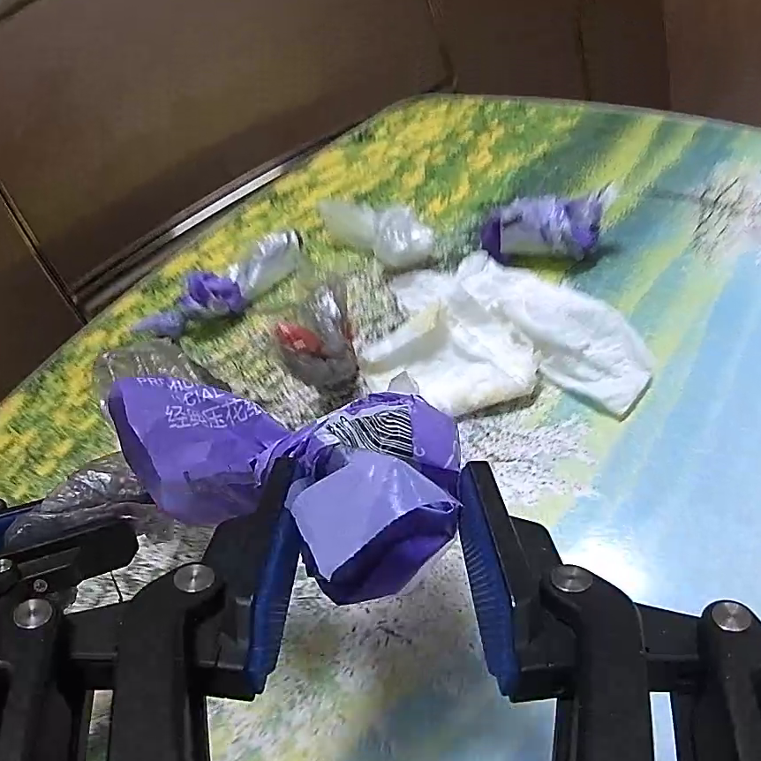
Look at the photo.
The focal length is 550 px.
the crumpled purple wrapper span across	25 millimetres
farther item, the purple-and-silver twist vs the white tissue	The purple-and-silver twist
nearer to lens (the crumpled purple wrapper / the whitish plastic wad)	The crumpled purple wrapper
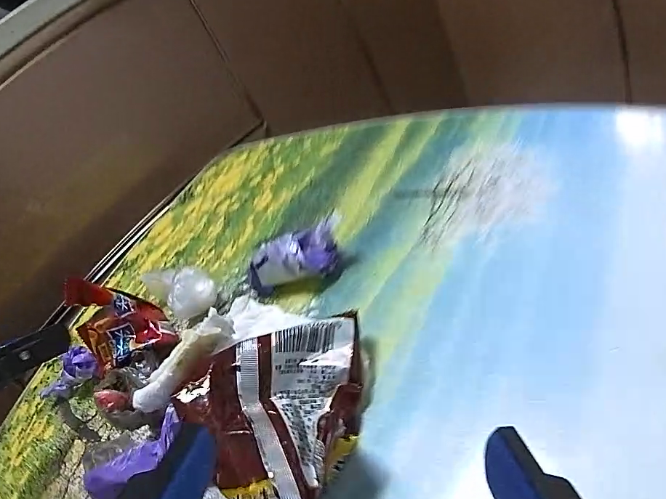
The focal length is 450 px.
the purple wrapper located at 297,258 span across	32 millimetres
farther item, the dark red barcode wrapper located at 293,399 vs the purple wrapper located at 297,258	The purple wrapper
